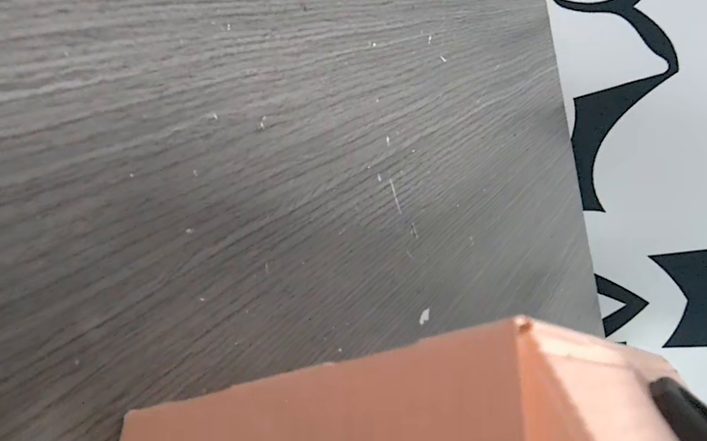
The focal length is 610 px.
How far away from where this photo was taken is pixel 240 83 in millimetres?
208

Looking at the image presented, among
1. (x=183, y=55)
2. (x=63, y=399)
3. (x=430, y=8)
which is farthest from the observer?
(x=430, y=8)

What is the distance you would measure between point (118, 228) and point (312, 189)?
3.72 inches

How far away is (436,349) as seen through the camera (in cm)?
10.2

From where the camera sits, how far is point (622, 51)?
2.141 ft

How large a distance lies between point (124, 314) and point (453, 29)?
0.963ft

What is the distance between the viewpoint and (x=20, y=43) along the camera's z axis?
138 millimetres

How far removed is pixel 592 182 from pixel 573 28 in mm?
144

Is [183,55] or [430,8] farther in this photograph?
[430,8]

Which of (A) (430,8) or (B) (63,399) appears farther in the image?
(A) (430,8)

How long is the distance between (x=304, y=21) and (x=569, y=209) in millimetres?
398

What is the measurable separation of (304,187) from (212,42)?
0.198ft

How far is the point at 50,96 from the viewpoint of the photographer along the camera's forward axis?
0.143m

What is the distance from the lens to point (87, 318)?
0.461ft

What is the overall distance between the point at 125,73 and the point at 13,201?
0.167 ft

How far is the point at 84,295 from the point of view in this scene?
0.141 meters

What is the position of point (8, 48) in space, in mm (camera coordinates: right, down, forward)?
(-80, -37, 135)

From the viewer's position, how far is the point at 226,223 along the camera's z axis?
0.627 ft

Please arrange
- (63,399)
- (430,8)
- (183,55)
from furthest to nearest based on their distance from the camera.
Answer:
(430,8), (183,55), (63,399)

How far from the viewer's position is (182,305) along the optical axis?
168 mm

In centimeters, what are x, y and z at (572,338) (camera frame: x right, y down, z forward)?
(3.9, 2.1, 11.8)

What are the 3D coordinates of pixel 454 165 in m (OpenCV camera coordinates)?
(0.053, -0.026, 0.365)
